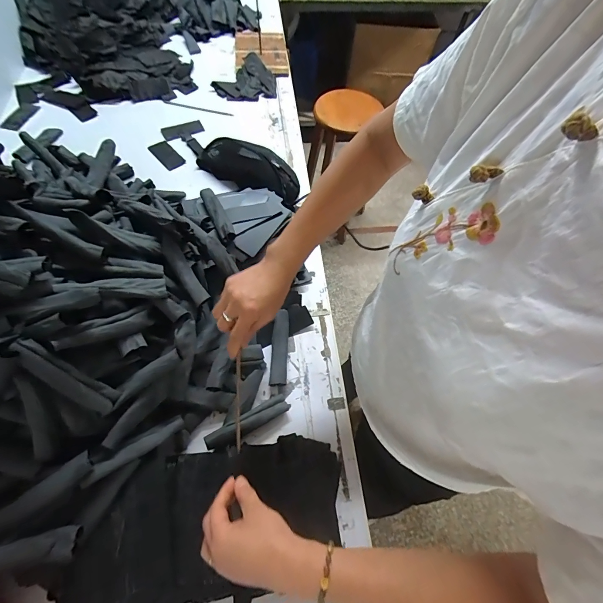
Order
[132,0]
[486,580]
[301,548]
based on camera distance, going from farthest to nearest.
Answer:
[132,0], [301,548], [486,580]

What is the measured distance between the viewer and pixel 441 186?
0.265 m

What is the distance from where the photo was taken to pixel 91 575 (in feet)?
1.416

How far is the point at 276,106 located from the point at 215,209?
0.596m

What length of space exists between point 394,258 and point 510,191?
0.101 metres

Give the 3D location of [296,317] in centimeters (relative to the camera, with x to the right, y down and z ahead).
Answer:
(-1.0, 3.4, 69.4)

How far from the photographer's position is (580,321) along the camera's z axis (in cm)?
17.6

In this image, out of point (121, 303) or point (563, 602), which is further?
point (121, 303)

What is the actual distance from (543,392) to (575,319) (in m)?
0.044

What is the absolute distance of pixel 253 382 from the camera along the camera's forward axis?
1.953 feet

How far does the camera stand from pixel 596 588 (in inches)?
7.70

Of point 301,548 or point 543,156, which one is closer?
point 543,156

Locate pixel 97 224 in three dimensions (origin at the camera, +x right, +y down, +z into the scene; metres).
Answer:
(-0.322, -0.121, 0.514)

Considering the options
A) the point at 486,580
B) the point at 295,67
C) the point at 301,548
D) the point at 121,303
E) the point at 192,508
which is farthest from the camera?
the point at 295,67

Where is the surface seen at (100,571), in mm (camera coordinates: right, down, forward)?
(-265, 357, 430)

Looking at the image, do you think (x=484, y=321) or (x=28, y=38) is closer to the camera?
(x=484, y=321)

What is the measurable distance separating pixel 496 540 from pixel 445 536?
0.209 m

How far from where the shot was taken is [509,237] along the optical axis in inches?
8.43

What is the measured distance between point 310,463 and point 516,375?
17.48 inches

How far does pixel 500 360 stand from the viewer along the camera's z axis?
210 mm

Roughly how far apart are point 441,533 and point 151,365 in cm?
123.8

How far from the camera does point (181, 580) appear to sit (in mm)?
426

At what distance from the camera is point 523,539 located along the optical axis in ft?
3.889
